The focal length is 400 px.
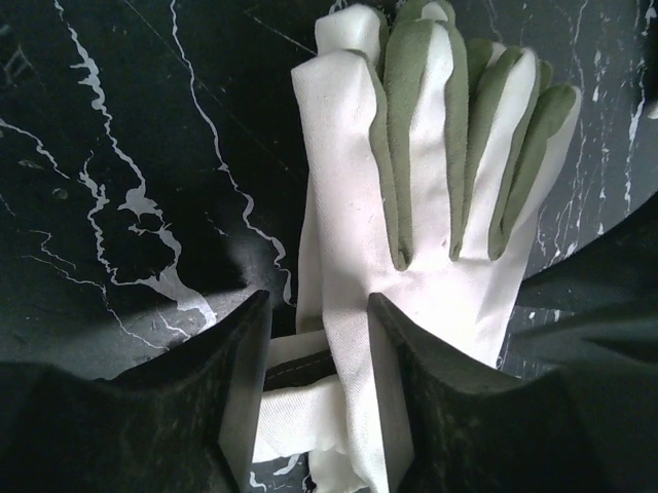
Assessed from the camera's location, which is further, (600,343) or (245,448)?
(600,343)

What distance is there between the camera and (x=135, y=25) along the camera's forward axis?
108 millimetres

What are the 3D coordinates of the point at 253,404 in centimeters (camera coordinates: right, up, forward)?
(-1.8, -4.1, 10.7)

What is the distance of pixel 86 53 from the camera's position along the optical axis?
105mm

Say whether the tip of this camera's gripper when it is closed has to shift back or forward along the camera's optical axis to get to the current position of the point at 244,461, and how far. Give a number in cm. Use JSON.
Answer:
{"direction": "back", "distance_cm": 5.2}

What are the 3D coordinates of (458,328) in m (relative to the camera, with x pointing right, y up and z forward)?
(0.069, -0.039, 0.202)

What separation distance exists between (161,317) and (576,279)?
0.203 meters

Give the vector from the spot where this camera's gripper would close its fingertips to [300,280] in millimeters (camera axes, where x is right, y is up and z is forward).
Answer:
(-7, 6, 13)

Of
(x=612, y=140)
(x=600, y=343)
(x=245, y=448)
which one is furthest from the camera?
(x=612, y=140)

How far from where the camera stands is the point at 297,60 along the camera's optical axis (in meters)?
0.136

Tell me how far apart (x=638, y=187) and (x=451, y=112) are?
27.5 centimetres

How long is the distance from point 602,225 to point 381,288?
25.6 centimetres

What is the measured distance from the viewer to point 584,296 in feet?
0.704

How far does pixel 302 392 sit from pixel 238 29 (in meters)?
0.127

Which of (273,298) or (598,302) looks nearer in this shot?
(273,298)

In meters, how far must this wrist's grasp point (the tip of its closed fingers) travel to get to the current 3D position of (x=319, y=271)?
0.011

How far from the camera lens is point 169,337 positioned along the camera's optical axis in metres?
0.145

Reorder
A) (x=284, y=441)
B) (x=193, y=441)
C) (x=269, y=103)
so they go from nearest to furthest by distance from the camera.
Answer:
(x=193, y=441)
(x=269, y=103)
(x=284, y=441)

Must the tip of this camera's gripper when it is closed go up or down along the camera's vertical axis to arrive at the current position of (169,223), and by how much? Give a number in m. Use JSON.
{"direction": "up", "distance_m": 0.027}

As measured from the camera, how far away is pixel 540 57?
0.670 ft

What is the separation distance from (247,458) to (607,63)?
0.942 ft

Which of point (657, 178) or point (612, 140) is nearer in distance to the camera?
point (612, 140)

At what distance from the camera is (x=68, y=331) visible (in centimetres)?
12.6

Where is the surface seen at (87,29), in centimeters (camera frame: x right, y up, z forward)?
(-6.0, 5.7, 10.3)

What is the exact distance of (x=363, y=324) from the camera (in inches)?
5.92

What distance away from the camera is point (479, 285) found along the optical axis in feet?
0.655

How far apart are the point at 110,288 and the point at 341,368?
8.4cm
